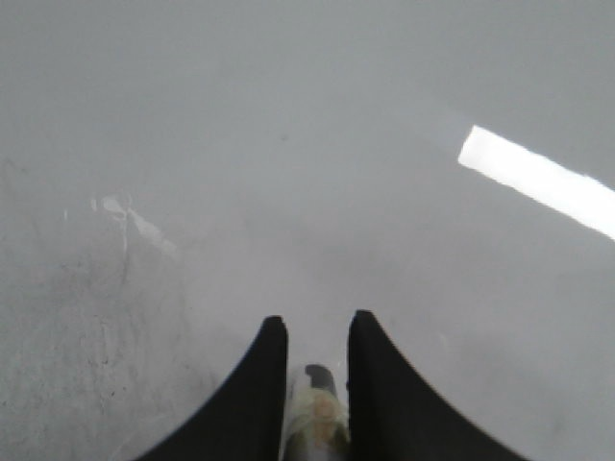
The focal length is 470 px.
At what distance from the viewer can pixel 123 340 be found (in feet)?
0.754

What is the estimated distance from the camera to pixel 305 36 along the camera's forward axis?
0.839 ft

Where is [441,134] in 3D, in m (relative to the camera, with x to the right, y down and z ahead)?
(0.062, -0.041, 0.225)

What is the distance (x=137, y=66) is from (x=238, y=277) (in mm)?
141

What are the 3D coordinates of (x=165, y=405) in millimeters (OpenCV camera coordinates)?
(-67, 85, 217)

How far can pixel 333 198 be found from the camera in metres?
0.227

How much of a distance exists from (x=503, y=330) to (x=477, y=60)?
128mm

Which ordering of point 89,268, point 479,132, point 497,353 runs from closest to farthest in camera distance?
point 497,353
point 479,132
point 89,268

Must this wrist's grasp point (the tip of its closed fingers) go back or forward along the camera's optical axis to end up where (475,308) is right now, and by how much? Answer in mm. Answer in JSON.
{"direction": "forward", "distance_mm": 84}

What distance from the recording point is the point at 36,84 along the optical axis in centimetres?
28.5

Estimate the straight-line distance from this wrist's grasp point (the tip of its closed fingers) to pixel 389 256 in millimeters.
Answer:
104

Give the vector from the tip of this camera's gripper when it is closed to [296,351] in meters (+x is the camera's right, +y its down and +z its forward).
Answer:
(-0.007, 0.027, 0.095)

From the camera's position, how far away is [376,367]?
8.6 centimetres

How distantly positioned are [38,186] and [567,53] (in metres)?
0.281

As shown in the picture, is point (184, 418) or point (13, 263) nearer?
point (184, 418)

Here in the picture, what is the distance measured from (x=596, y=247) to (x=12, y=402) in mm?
280

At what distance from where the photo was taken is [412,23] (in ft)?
0.800

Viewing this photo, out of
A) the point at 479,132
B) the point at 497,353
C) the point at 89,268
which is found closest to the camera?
the point at 497,353

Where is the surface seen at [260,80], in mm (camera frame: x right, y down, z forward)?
(-27, -76, 254)

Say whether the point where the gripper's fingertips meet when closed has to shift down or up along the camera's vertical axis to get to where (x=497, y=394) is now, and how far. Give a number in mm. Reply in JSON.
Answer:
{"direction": "down", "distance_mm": 38}

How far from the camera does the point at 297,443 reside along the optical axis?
87mm

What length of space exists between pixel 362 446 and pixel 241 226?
0.177m

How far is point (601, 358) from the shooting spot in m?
0.187

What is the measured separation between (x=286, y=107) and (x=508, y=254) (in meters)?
0.130

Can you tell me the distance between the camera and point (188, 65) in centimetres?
26.6

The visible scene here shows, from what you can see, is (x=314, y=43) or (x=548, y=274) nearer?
(x=548, y=274)
